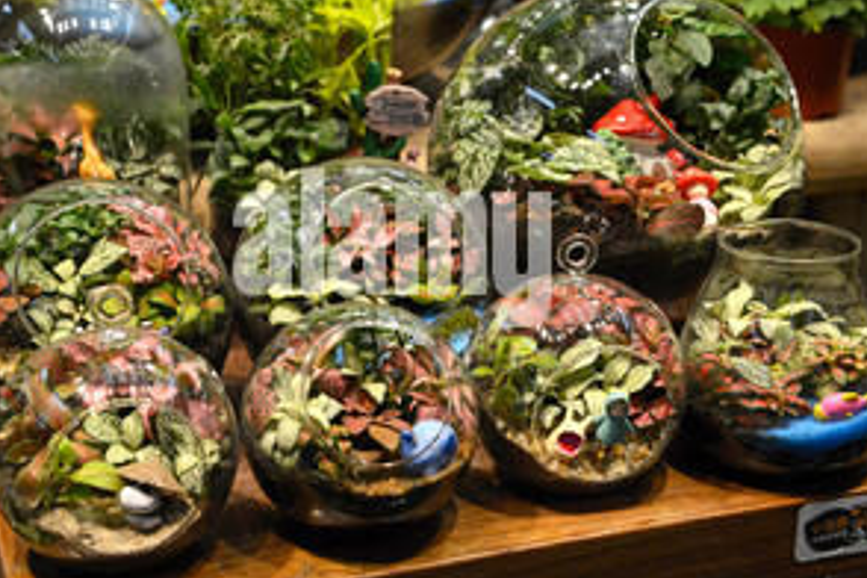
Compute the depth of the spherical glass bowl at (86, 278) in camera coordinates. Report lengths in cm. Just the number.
110.9
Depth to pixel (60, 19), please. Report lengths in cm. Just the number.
123.7
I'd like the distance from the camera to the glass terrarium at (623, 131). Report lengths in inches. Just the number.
45.5
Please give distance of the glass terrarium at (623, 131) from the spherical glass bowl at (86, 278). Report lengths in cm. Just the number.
29.9
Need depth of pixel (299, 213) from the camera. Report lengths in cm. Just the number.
113.7
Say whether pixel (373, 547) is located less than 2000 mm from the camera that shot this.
Yes
